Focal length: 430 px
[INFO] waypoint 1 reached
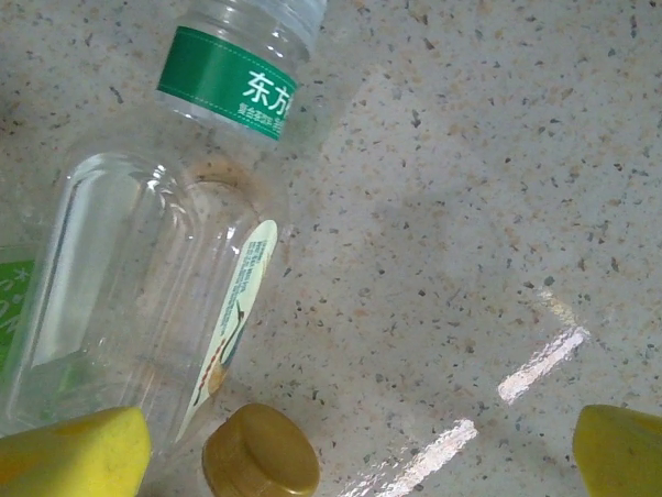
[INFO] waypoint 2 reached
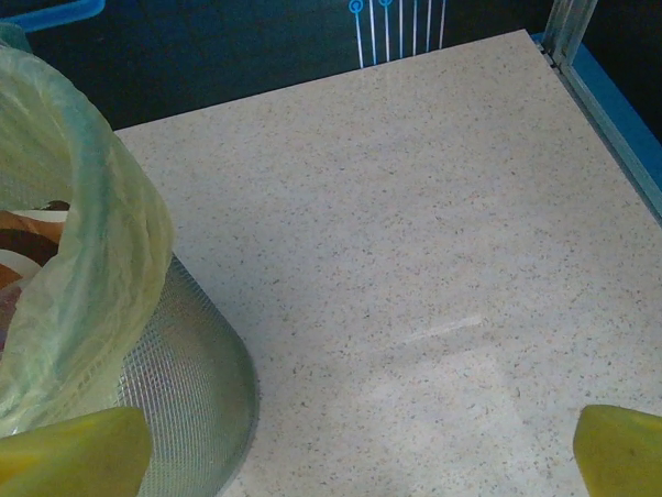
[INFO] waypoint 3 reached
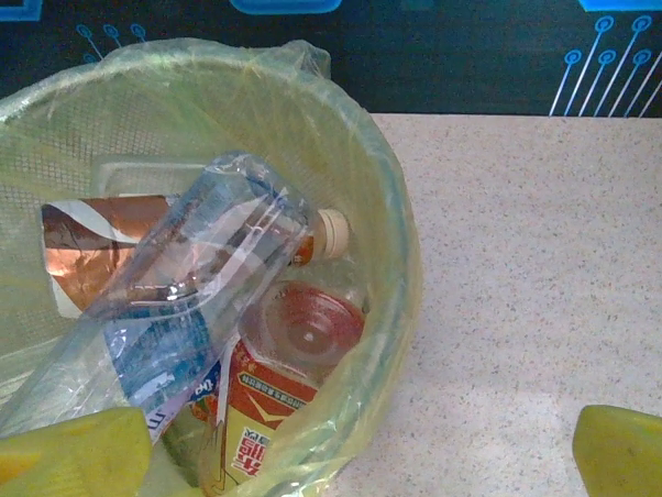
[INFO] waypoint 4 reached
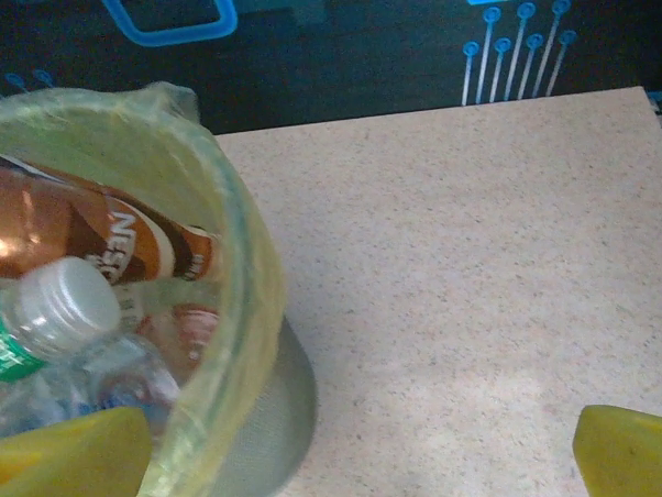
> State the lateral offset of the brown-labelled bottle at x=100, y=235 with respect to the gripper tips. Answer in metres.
0.126 m to the left.
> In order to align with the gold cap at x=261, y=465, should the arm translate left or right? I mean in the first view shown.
Left.
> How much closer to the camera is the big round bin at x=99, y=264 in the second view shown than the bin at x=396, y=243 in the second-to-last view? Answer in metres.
0.027 m.
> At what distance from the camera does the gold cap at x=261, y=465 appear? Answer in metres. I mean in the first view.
0.136 m.
